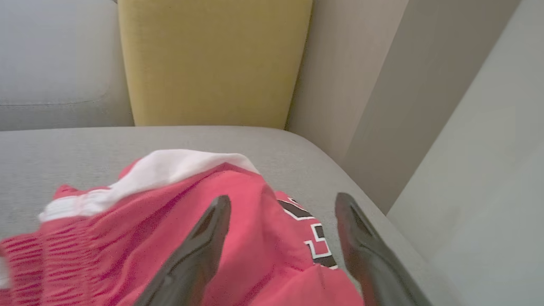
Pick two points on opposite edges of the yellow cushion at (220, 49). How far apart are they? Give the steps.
True size ~ 30.1 cm
Opposite edges: (122, 49), (302, 49)
Size in pixels = 302 - 122 = 180 px
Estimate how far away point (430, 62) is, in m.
0.39
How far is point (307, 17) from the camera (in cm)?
44.0
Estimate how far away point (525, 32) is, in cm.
37.1
